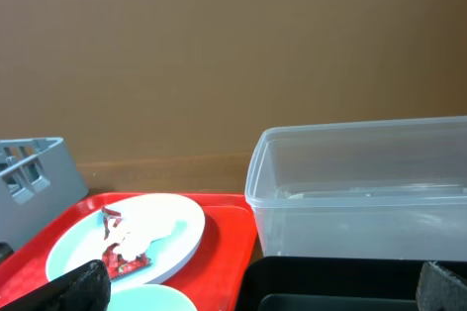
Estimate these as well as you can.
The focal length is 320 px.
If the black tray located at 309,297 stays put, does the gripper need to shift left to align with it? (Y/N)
N
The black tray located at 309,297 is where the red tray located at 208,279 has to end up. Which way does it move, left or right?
right
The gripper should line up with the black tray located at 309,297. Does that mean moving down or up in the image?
down
